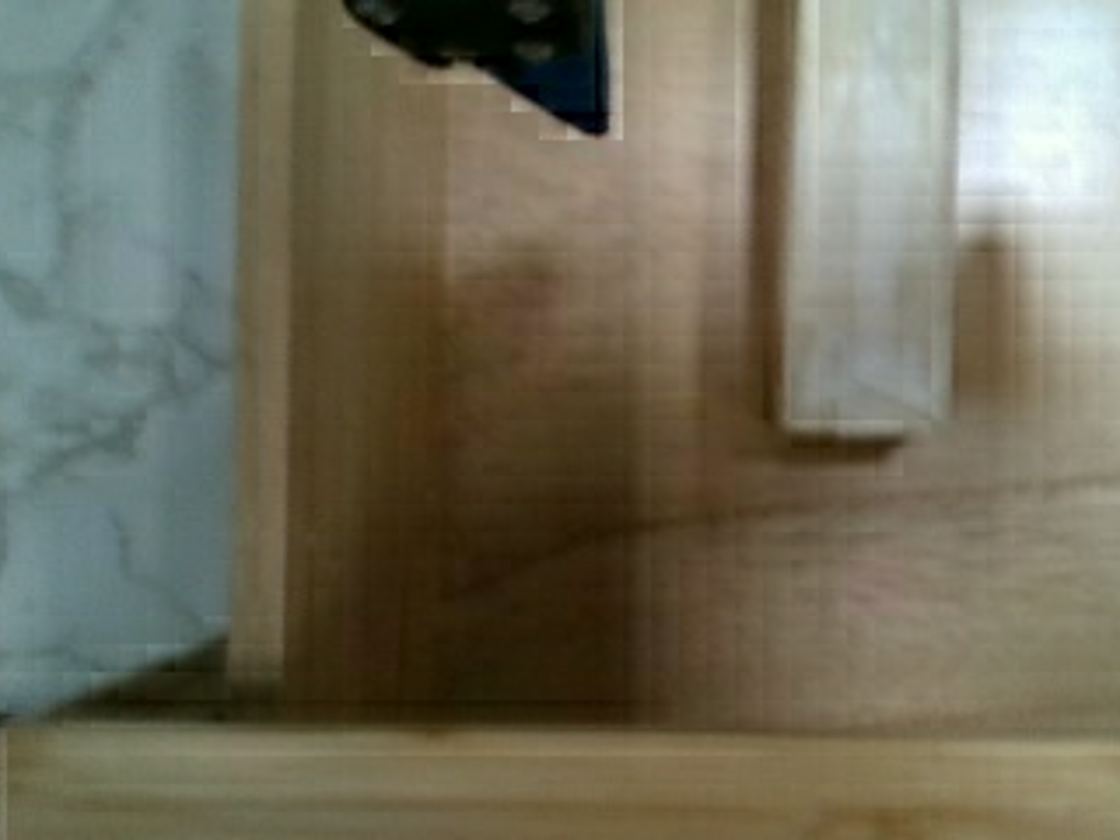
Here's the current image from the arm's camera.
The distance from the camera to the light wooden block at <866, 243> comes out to 20.2 centimetres.
